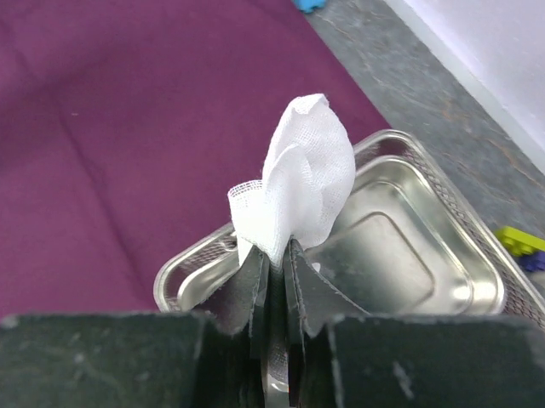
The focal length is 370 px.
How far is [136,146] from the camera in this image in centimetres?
40.0

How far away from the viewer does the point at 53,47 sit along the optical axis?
0.444 metres

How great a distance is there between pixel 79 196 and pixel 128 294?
118 mm

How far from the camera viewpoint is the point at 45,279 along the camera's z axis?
36.7 cm

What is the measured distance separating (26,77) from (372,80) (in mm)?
399

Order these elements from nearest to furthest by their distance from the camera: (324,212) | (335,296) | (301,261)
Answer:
(335,296) < (301,261) < (324,212)

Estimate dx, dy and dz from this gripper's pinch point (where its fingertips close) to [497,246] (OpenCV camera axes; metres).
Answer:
(0.173, 0.016, 0.131)

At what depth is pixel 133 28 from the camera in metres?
0.444

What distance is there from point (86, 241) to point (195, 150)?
0.470 ft

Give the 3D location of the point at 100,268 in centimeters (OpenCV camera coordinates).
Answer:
(-16.9, 6.3, 36.6)

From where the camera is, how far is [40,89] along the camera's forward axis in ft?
1.404

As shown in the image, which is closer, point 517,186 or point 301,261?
point 301,261

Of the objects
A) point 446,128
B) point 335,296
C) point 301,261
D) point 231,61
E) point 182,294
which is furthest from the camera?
point 231,61

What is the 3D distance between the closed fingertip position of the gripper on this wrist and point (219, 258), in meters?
0.164

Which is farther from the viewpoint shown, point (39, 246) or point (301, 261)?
point (39, 246)

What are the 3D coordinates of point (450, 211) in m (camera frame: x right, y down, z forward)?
(0.149, 0.006, 0.305)

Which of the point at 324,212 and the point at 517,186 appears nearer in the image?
the point at 324,212

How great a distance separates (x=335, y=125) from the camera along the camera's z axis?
0.481 feet

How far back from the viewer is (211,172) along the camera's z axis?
1.265ft

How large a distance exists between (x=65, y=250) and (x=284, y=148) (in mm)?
327

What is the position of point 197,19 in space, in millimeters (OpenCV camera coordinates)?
(-90, -221, 441)

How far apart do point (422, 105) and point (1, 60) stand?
492 mm

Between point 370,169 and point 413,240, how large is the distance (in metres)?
0.082

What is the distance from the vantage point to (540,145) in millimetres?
368

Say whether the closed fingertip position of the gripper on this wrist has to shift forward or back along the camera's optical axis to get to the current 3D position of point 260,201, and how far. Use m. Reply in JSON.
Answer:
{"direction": "back", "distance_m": 0.022}

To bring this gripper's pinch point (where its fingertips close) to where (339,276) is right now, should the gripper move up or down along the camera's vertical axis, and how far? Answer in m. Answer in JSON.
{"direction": "down", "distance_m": 0.051}

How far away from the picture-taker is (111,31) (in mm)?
445
